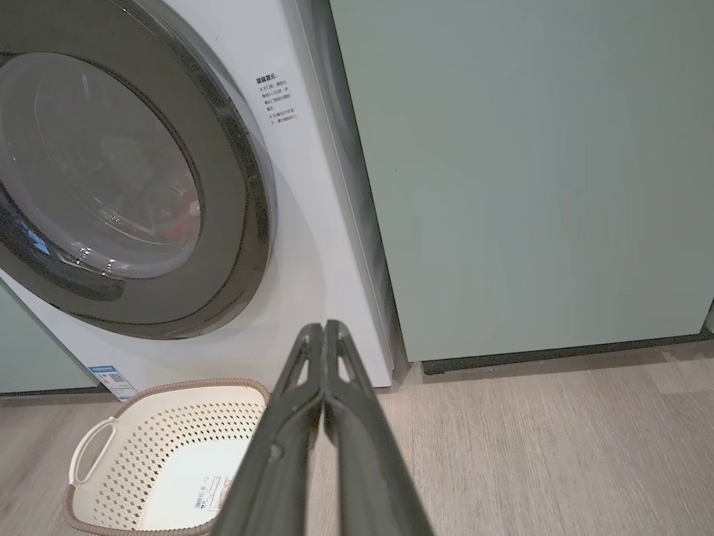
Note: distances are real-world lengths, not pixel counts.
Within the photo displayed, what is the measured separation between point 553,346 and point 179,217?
573 mm

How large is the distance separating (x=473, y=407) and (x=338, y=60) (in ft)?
1.783

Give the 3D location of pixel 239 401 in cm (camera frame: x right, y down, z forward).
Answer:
(-19.0, 21.9, 60.5)

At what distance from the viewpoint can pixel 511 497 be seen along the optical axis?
20.33 inches

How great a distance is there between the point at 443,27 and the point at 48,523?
983mm

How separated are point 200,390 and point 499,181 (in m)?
0.540

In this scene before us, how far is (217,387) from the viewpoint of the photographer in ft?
1.961

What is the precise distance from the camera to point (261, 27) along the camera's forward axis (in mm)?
349

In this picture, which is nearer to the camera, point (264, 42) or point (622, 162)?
point (264, 42)

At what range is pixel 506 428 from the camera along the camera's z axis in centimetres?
59.6

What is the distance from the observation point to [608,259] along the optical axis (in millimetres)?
497

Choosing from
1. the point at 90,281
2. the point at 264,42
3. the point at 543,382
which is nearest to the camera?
the point at 264,42

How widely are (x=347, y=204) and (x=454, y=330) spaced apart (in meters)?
0.257

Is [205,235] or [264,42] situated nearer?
[264,42]

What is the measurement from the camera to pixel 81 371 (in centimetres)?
73.3

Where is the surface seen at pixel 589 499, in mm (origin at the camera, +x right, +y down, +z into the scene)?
(295, 294, 498)

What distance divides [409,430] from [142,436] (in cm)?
45.2

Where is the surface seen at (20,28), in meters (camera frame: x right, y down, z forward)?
(-0.346, -0.249, 0.350)

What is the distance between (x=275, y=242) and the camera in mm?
495

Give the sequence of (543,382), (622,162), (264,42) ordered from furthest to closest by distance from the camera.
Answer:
(543,382)
(622,162)
(264,42)

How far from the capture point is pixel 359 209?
49.1 centimetres

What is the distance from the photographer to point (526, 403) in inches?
24.52

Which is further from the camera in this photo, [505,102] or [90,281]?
[90,281]
